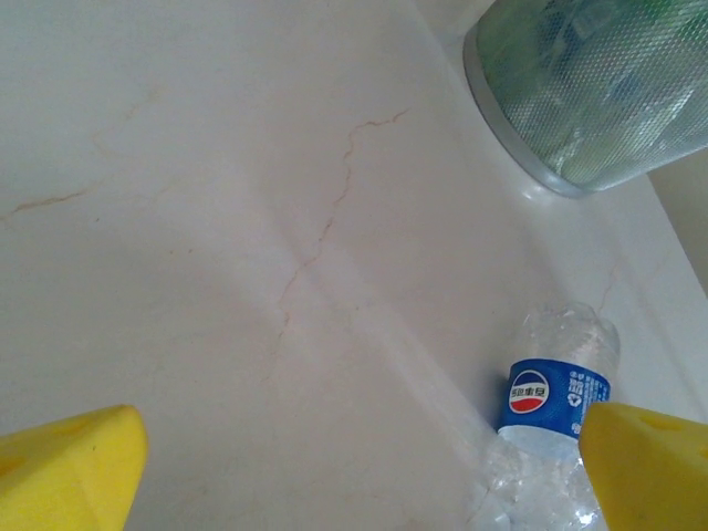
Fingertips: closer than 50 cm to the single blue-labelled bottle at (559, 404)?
Yes
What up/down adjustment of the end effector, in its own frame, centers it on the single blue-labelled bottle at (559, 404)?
9.8 cm down
